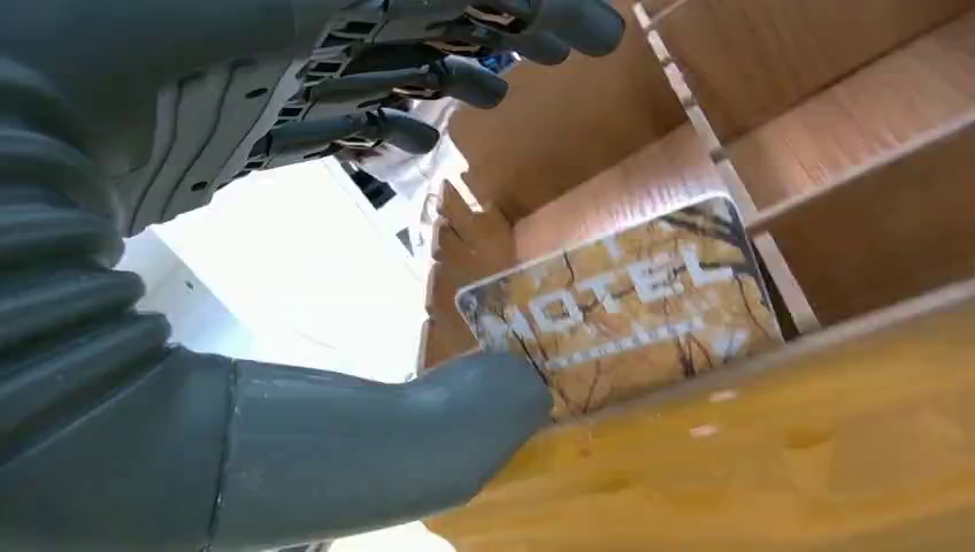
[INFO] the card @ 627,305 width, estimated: 5cm
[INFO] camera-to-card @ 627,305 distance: 9cm
